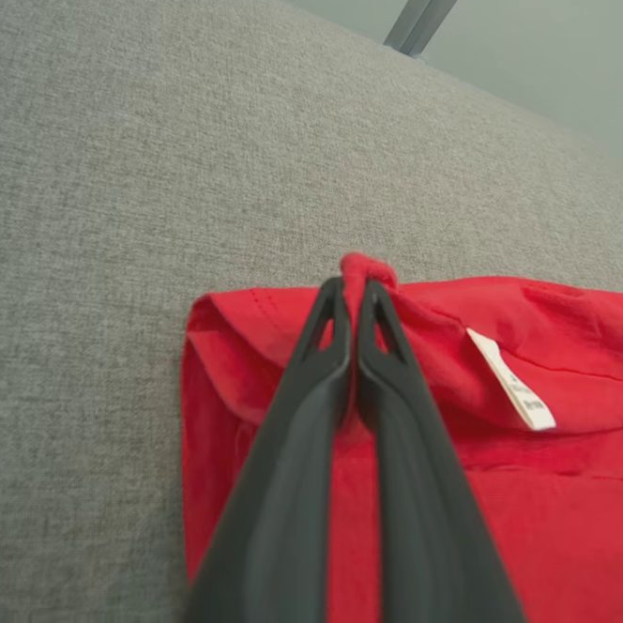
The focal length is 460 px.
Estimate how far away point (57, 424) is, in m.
0.11
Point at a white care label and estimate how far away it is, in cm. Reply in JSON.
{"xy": [532, 408], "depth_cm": 15.4}
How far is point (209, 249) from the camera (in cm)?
15.6
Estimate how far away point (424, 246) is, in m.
0.21
